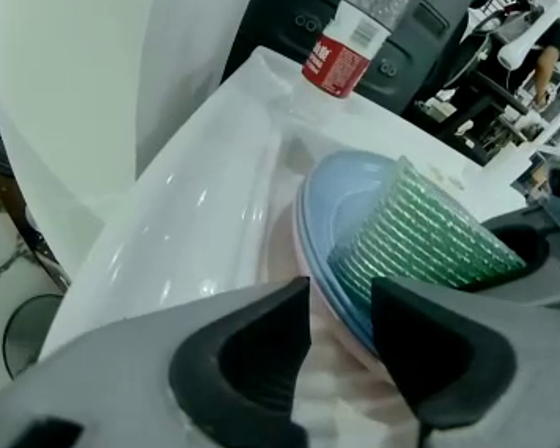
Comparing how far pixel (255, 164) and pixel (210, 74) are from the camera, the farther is pixel (210, 74).
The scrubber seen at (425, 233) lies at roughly 4.2 inches from the camera.
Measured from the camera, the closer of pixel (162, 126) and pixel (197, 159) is pixel (197, 159).
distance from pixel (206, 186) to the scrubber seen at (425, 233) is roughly 4.8 inches
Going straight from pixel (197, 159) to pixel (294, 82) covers 6.7 inches.
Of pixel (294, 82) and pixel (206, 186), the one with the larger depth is pixel (294, 82).
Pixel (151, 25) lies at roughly 4.4 inches from the camera.
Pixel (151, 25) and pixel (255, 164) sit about 4.5 inches from each other.
